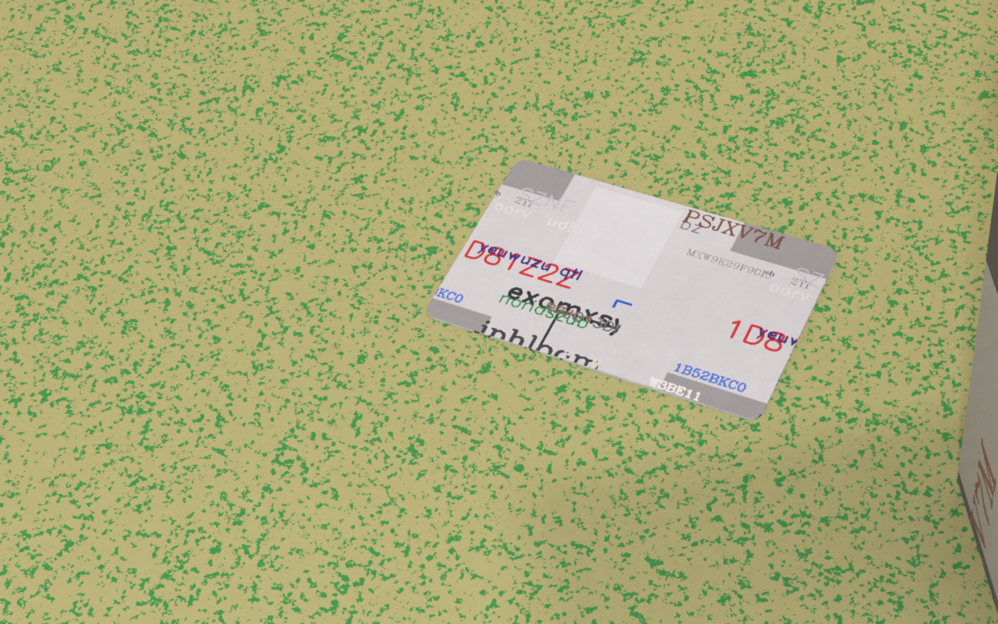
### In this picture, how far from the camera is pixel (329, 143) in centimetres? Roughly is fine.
55 cm, roughly.

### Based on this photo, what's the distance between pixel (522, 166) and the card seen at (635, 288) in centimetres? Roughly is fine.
I'd say 5 cm.

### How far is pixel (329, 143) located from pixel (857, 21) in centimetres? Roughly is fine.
roughly 14 cm

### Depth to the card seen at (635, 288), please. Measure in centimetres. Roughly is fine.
51 cm from the camera.

